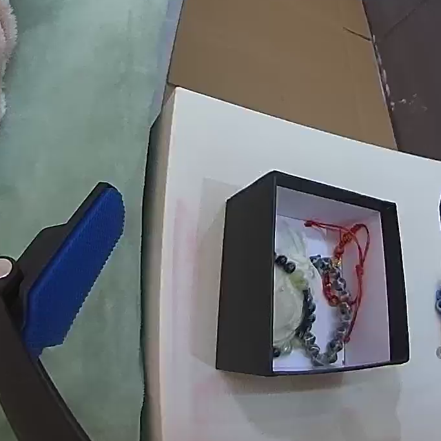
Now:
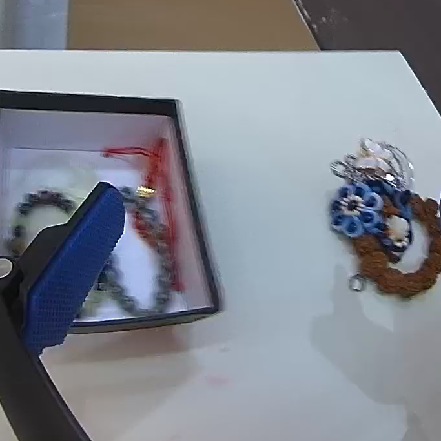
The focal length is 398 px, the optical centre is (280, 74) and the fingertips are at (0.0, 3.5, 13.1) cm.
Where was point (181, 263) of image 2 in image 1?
[356, 322]
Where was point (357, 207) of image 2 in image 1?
out of view
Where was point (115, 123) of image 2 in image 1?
[340, 208]
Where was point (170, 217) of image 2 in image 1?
[359, 287]
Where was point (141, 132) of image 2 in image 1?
[348, 216]
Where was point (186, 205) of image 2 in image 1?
[384, 284]
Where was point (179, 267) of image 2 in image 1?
[353, 325]
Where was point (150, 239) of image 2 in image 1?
[336, 301]
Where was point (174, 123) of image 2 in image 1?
[382, 218]
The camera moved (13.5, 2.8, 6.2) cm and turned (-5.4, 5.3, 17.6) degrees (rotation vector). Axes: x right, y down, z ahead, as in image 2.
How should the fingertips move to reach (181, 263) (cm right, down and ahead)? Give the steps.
In image 1: (356, 322)
Lens distortion: too large to triangulate
Depth ≈ 19.2 cm
Right of the camera ≈ -5.3 cm
Down from the camera ≈ 10.2 cm
From the fingertips = (right, down, depth) − fingertips = (-5.3, 10.2, 19.2) − (0.0, 3.5, 13.1) = (-5.3, 6.7, 6.1) cm
Between the fingers? no
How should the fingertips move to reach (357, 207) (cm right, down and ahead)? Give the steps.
In image 1: out of view, so can't triangulate
Depth ≈ 26.7 cm
Right of the camera ≈ 5.5 cm
Down from the camera ≈ 9.4 cm
From the fingertips = (right, down, depth) − fingertips = (5.5, 9.4, 26.7) − (0.0, 3.5, 13.1) = (5.5, 5.9, 13.6) cm
Between the fingers? no
